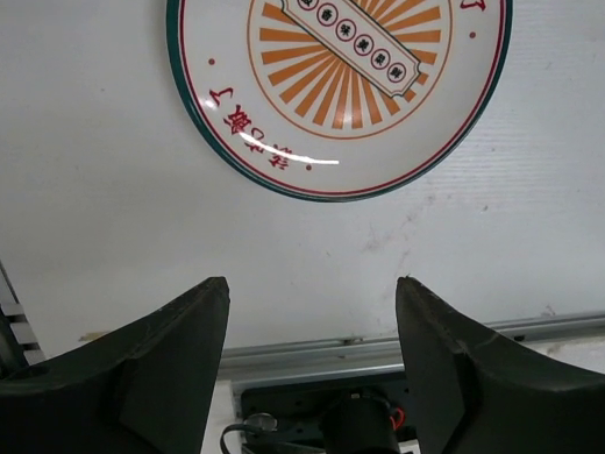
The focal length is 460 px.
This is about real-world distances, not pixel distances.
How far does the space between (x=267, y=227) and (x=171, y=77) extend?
0.110 metres

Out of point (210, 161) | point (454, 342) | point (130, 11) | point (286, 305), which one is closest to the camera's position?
point (454, 342)

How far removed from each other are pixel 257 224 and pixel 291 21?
12.7 cm

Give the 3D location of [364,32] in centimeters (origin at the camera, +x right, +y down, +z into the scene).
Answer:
(3.4, -10.5, 24.6)

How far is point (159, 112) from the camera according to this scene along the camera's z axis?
0.262 metres

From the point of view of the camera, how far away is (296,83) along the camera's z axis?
257mm

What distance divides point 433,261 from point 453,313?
0.801ft

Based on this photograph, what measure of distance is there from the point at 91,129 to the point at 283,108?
0.109 meters

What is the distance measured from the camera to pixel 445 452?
84mm

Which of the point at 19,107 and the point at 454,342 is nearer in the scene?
the point at 454,342

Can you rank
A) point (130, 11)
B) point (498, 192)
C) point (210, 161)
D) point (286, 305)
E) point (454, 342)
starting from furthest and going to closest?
point (286, 305) > point (498, 192) > point (210, 161) > point (130, 11) > point (454, 342)

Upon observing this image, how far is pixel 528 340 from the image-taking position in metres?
0.401

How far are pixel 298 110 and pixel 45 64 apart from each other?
134mm

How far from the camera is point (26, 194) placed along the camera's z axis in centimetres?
27.9

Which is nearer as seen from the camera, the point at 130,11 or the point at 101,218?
the point at 130,11

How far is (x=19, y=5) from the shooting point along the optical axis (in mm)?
228

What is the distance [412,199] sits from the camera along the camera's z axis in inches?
12.19

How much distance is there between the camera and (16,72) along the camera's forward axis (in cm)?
24.4

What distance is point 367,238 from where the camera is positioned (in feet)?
1.057

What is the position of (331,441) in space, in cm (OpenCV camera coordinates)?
(2.4, 17.7, 37.0)

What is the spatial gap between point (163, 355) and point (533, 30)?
0.271m

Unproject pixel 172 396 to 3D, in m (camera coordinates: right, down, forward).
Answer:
(-0.028, 0.036, 0.097)

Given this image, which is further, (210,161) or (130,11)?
(210,161)
